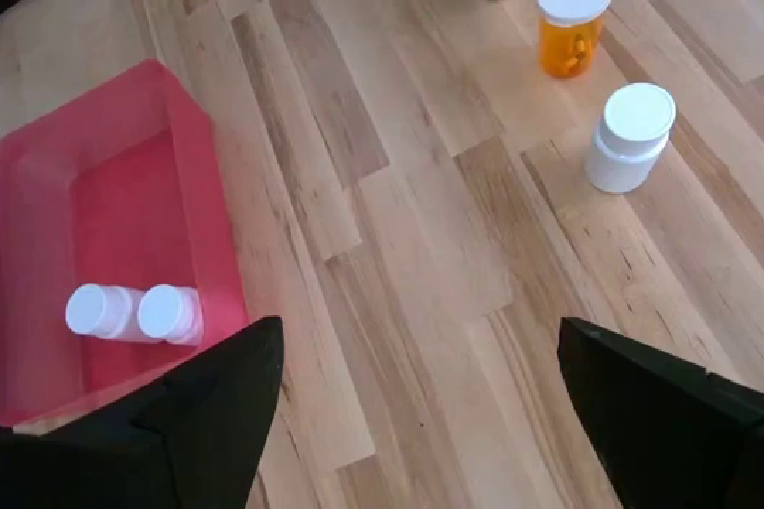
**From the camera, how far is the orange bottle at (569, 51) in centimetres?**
31.0 cm

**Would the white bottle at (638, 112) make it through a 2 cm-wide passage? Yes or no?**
No

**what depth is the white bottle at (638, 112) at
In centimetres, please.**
24.5 cm

